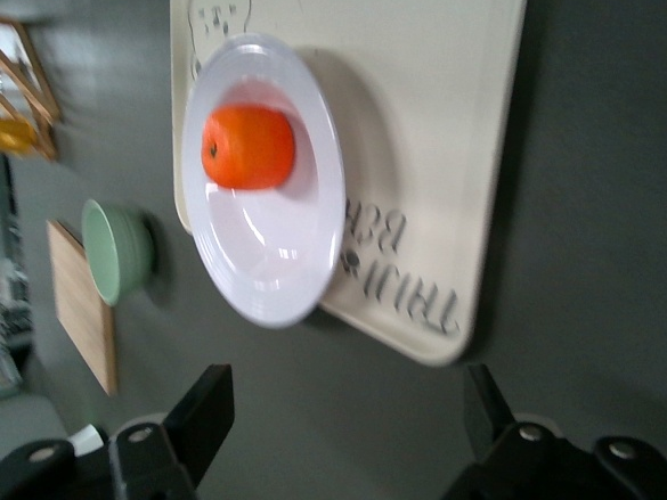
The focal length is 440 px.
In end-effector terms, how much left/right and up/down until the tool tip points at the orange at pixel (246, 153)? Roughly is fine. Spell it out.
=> Left: seven centimetres / up: ten centimetres
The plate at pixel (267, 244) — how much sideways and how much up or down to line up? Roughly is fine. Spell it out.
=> Left: seven centimetres / up: two centimetres
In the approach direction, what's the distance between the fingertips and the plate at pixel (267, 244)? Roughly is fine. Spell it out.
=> Twenty-two centimetres
